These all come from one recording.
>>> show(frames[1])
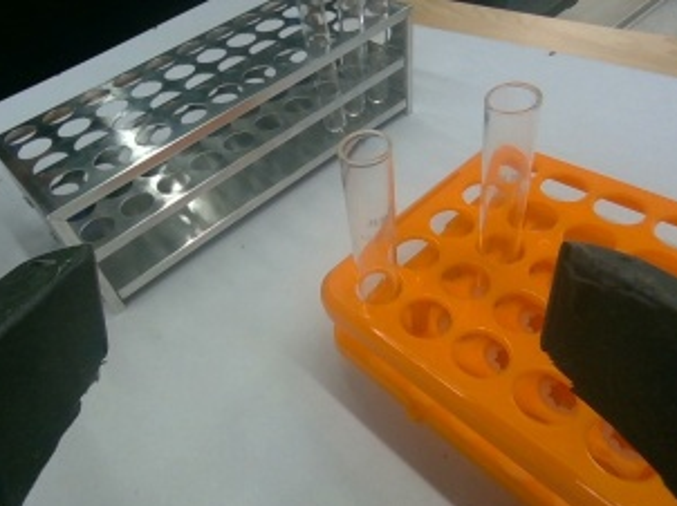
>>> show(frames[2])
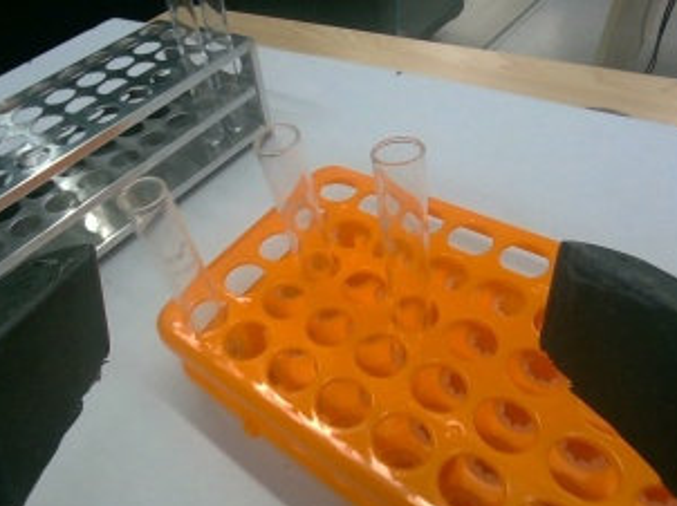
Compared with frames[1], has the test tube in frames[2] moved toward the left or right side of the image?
left
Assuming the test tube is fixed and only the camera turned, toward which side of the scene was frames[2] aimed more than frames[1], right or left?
right
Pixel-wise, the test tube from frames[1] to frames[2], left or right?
left
